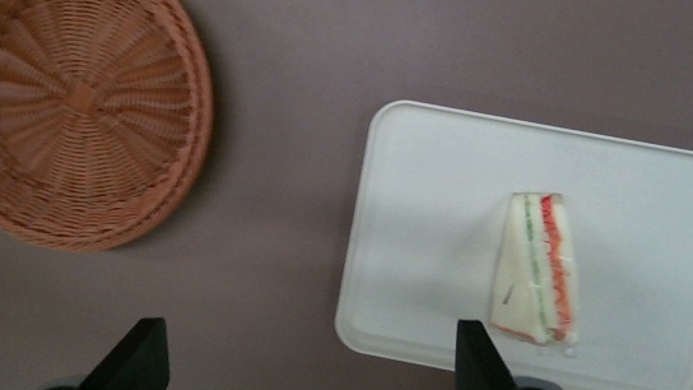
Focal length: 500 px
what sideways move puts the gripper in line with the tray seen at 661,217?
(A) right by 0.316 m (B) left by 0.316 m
A
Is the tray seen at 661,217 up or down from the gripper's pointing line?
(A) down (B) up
A
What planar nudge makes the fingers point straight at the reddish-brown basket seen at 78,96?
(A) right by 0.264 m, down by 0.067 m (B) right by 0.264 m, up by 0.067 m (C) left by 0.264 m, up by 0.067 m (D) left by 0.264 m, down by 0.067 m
C
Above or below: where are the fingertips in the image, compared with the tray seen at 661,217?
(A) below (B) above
A
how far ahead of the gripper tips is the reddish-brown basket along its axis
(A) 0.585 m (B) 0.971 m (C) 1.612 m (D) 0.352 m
D
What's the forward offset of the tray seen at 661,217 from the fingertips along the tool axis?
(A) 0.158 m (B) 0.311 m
B
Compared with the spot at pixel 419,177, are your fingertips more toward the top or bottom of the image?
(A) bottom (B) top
A
